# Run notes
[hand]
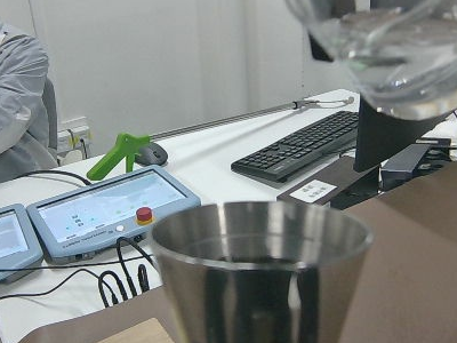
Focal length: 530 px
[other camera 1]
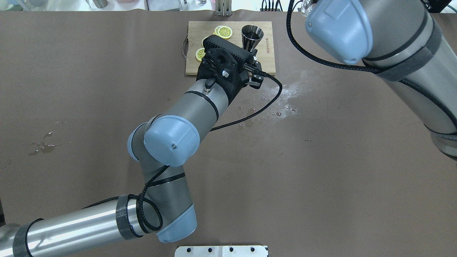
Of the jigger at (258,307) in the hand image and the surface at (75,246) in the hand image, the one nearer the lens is the jigger at (258,307) in the hand image.
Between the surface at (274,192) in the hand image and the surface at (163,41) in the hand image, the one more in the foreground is the surface at (274,192) in the hand image.
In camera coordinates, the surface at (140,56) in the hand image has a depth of 2.688 m.
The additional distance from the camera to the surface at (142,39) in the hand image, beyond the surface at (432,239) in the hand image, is 1.897 m.
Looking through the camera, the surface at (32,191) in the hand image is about 1.179 m away.
